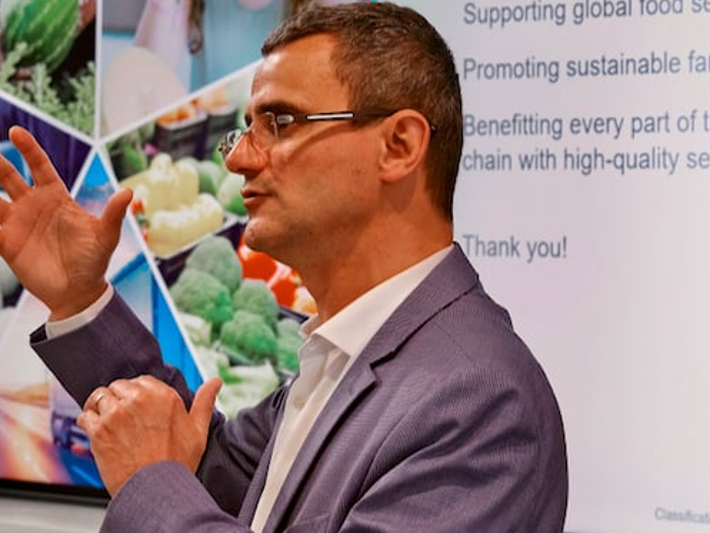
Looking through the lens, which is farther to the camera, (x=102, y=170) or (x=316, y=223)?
(x=102, y=170)

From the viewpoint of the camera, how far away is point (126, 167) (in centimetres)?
697

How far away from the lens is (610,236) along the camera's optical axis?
19.1ft

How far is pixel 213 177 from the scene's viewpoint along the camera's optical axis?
22.1 feet

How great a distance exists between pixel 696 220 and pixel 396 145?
6.89 feet

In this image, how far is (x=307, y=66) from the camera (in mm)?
3642

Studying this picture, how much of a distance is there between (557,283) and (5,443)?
1.80 m

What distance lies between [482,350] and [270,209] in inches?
12.7

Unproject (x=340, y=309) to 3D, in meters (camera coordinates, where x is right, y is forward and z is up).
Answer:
(-0.02, 3.73, -0.05)

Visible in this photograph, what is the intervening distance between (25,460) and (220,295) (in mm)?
781

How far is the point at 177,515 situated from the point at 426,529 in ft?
0.78

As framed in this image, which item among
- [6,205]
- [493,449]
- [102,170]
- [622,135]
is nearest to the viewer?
[493,449]

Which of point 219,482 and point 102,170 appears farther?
point 102,170

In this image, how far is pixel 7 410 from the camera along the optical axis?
24.0 feet

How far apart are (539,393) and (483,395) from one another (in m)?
0.12

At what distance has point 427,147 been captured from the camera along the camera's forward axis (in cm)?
365

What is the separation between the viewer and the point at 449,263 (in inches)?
145

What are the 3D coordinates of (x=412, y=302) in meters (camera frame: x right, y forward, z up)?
(0.06, 3.60, -0.04)

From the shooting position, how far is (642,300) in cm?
577

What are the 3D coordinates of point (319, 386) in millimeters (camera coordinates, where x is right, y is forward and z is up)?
(-39, 3766, -131)

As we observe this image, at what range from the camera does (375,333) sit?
3.60 metres

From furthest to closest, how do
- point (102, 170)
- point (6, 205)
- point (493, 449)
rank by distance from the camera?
point (102, 170), point (6, 205), point (493, 449)
